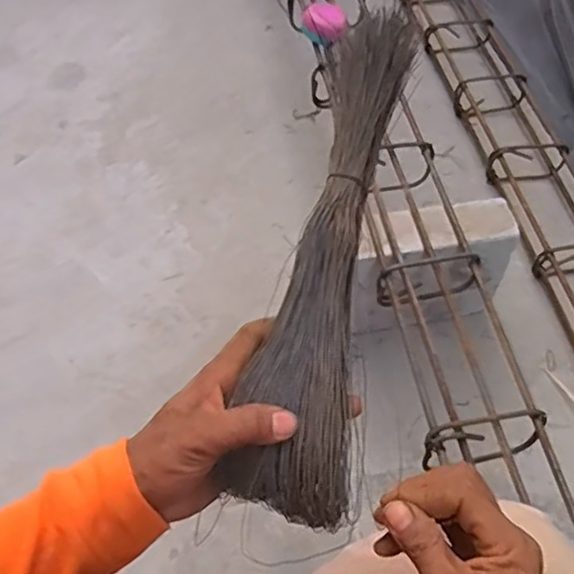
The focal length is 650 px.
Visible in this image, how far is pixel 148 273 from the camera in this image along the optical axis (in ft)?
3.52

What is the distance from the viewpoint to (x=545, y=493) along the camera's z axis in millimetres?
867

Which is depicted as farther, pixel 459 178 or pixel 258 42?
pixel 258 42

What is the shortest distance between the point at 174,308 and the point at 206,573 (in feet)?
1.32

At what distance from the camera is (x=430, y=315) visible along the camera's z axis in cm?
101.0

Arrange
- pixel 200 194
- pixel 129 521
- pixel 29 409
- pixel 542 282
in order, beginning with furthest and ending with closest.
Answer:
pixel 200 194, pixel 542 282, pixel 29 409, pixel 129 521

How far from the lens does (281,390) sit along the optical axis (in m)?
0.42

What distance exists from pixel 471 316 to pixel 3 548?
31.04 inches

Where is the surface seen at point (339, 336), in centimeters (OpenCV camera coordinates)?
(3.6, 3.4, 43.6)

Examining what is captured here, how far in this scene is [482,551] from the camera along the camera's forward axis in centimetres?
35.4

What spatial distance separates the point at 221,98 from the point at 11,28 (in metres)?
0.53

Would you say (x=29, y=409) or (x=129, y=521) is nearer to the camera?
(x=129, y=521)

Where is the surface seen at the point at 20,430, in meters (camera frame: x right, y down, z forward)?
(-0.368, 0.199, 0.913)

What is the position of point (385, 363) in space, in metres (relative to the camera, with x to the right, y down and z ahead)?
(0.150, 0.117, 0.980)

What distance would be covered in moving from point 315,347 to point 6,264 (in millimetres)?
815

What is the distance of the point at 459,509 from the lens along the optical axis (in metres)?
0.36

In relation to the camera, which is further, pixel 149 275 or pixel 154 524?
pixel 149 275

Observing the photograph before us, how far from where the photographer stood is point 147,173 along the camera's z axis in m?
1.22

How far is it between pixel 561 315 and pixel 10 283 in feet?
2.92

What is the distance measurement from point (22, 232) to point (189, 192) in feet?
0.95

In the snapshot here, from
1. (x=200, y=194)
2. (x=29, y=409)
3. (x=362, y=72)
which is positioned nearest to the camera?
(x=362, y=72)

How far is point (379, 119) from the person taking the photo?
53.1 centimetres

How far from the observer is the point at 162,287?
1052 millimetres
